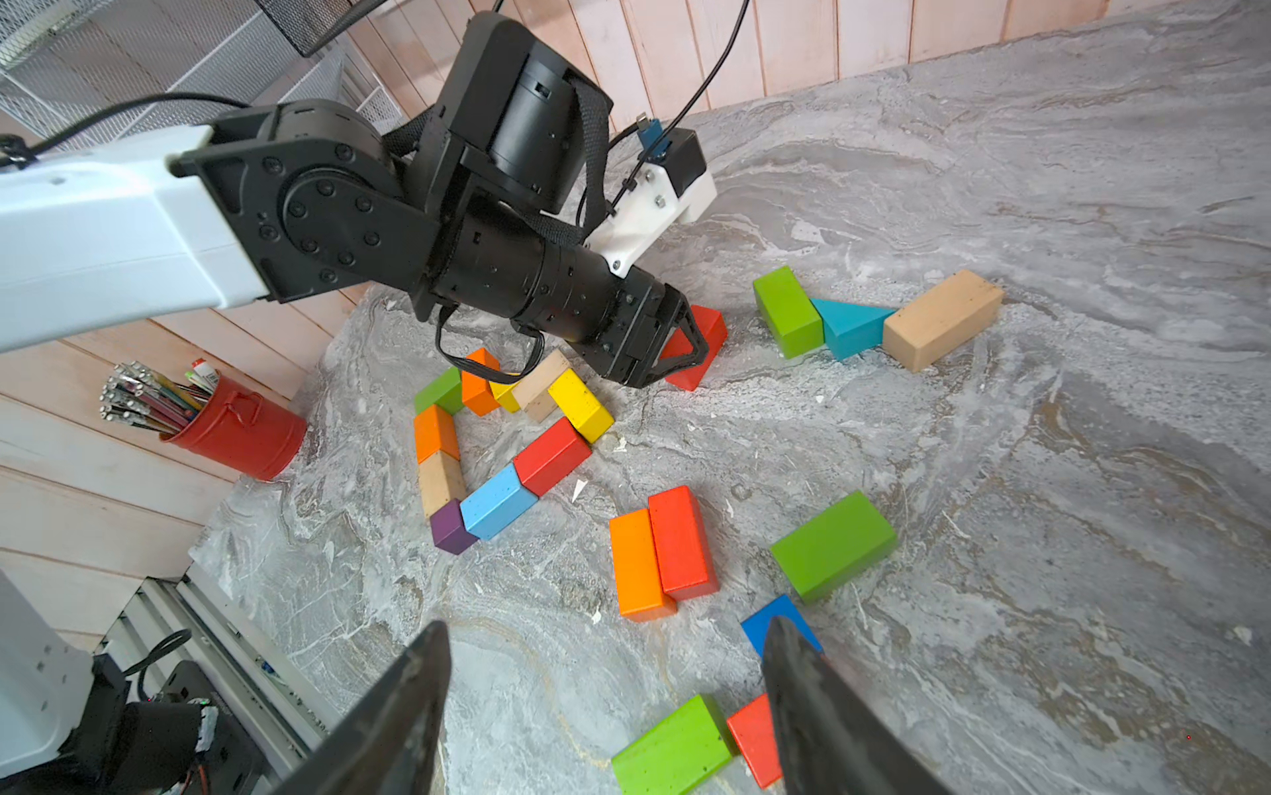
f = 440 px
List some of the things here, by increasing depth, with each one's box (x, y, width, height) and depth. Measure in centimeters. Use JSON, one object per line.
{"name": "green block", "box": [612, 695, 125, 100], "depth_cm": 23.2}
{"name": "green block", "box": [771, 491, 126, 111], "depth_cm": 24.6}
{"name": "orange block", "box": [610, 509, 67, 112], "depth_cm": 27.7}
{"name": "natural wooden block", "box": [882, 270, 122, 102], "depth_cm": 27.9}
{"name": "blue block", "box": [812, 299, 83, 61], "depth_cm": 30.3}
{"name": "green block", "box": [753, 266, 71, 92], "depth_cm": 32.2}
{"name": "blue block", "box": [460, 464, 78, 76], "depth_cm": 36.4}
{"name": "purple block", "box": [430, 500, 49, 55], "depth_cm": 36.9}
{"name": "yellow block", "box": [549, 369, 65, 75], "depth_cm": 36.9}
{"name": "natural wooden block", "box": [418, 450, 49, 67], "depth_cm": 40.3}
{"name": "natural wooden block", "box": [512, 349, 58, 73], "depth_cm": 40.9}
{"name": "orange block", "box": [461, 348, 39, 68], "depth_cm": 44.2}
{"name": "orange block", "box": [414, 405, 46, 58], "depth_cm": 44.2}
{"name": "green block", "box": [414, 367, 50, 48], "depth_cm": 46.7}

